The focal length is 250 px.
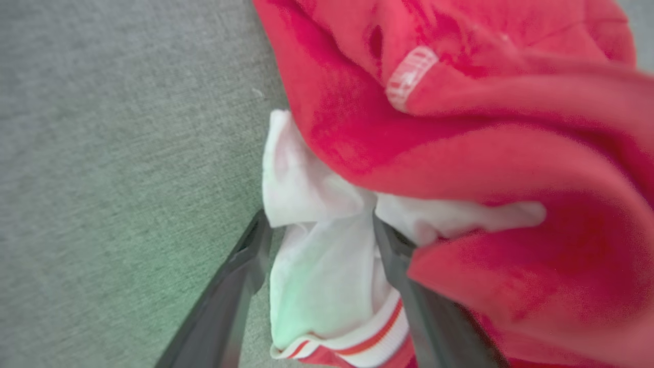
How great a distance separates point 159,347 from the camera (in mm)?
95

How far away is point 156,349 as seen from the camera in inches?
3.76

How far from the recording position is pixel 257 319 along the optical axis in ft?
0.35

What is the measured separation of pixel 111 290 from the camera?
88mm

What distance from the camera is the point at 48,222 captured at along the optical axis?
7.5 centimetres

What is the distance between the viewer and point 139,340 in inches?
3.69

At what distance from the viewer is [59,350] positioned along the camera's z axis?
0.280 ft

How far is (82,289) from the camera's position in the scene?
85 millimetres

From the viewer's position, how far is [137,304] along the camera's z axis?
0.09 metres
